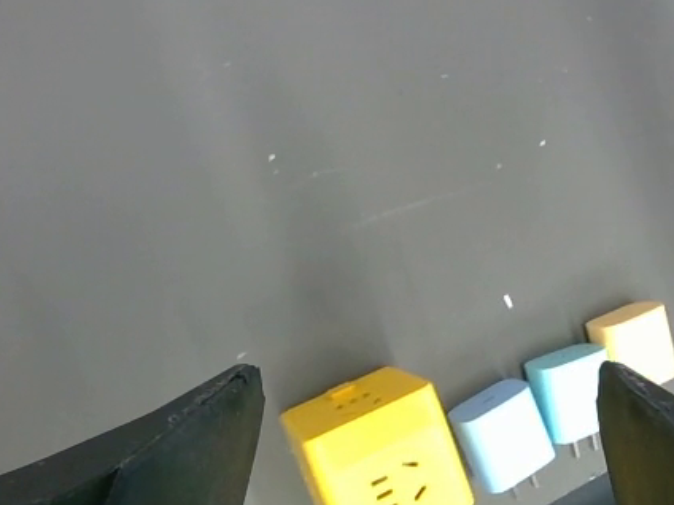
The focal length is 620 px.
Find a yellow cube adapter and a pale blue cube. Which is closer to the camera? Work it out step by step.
Yellow cube adapter: pixel (374, 448), depth ≈ 24.9 cm
Pale blue cube: pixel (501, 434), depth ≈ 30.8 cm
Comparison: 24.9 < 30.8
Closer: yellow cube adapter
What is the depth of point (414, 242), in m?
0.317
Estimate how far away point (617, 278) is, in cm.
36.6
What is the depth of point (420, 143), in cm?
31.7
